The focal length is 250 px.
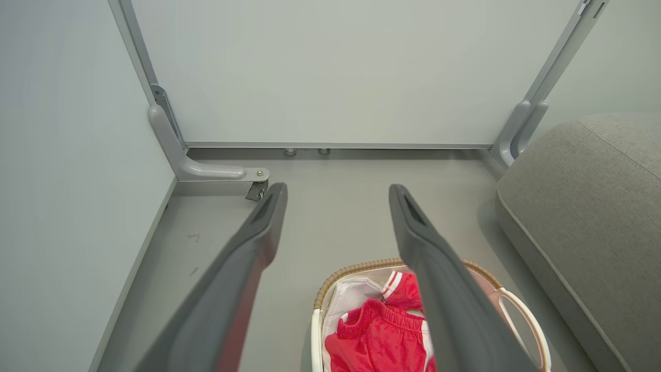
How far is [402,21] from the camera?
541 mm

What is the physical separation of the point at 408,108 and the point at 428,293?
68.5 centimetres

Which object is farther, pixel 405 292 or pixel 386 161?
pixel 386 161

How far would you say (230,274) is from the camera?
0.219ft

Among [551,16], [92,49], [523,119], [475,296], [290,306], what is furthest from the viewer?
[523,119]

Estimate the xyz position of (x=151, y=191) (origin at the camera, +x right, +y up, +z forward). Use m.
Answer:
(-0.349, -0.029, 0.483)

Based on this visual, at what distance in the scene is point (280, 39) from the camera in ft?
1.76

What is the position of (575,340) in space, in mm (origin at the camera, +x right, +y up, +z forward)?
(493, -331, 471)

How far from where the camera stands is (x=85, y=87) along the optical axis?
1.049 feet

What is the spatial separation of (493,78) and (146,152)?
835 millimetres

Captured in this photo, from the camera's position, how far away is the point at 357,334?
363 mm

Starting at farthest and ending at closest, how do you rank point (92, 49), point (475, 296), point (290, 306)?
point (290, 306) > point (92, 49) > point (475, 296)

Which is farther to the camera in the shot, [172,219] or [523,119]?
[523,119]

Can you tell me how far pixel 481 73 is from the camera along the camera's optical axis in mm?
646

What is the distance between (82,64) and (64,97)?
0.06 m

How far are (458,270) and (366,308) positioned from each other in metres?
0.37

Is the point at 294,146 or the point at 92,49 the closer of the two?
the point at 92,49

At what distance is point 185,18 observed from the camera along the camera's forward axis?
48.6 cm

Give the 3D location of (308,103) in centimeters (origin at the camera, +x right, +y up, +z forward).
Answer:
(-5.7, 18.7, 64.6)

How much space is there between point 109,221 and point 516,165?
2.551 feet

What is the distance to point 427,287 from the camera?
73 mm

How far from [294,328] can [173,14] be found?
0.64m

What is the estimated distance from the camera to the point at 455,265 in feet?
0.23
